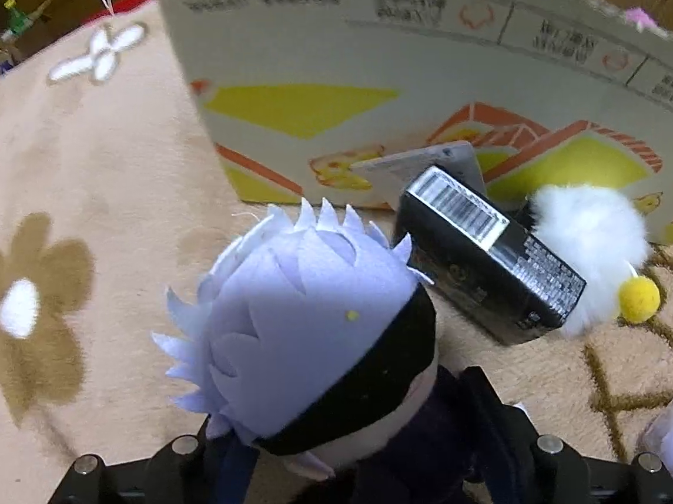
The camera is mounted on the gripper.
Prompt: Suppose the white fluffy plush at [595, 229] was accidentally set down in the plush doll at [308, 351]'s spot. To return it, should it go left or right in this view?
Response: Right

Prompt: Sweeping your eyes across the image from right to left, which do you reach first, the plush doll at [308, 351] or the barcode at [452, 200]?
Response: The barcode

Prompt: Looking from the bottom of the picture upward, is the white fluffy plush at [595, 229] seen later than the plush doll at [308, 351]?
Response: Yes

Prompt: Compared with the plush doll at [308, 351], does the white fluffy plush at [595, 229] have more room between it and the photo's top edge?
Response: No

